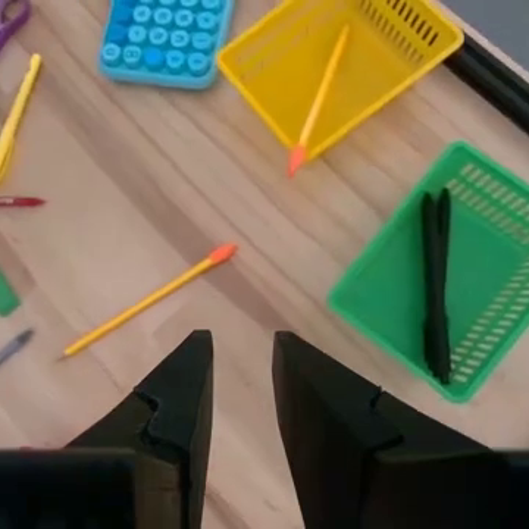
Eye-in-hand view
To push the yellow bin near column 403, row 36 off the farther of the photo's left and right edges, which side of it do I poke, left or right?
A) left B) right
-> B
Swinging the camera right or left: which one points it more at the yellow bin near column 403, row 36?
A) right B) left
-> A
